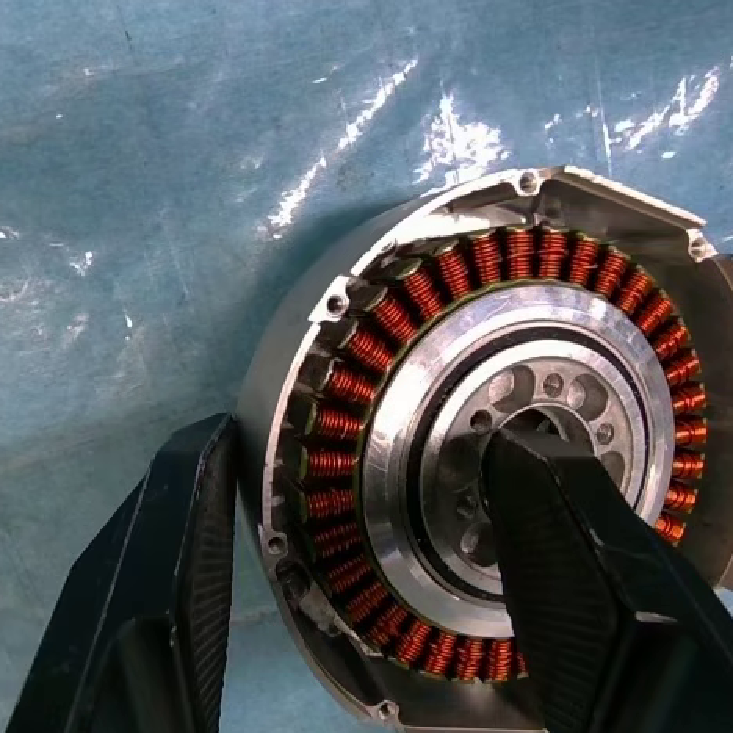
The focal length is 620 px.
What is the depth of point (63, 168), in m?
0.10
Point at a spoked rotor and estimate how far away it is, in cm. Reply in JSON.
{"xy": [429, 337], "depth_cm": 9.4}
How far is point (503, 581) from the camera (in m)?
0.09
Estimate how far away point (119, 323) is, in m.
0.10
